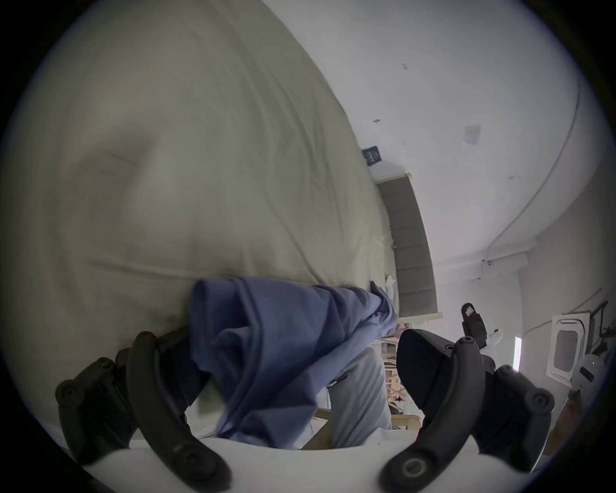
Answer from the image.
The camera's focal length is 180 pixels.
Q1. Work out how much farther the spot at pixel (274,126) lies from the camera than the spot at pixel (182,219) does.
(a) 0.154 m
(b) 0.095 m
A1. b

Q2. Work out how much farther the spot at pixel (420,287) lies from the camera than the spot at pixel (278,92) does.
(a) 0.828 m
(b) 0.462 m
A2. a

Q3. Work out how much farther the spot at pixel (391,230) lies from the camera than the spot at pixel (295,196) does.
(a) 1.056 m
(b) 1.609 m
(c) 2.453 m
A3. a

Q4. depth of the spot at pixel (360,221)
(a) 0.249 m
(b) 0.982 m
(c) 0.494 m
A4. c

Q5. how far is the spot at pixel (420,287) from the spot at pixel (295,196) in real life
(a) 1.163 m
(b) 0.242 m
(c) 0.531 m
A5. a

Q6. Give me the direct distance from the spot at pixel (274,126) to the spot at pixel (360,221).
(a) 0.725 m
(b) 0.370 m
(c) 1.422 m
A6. b

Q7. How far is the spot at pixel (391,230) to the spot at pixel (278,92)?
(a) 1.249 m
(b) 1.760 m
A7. a

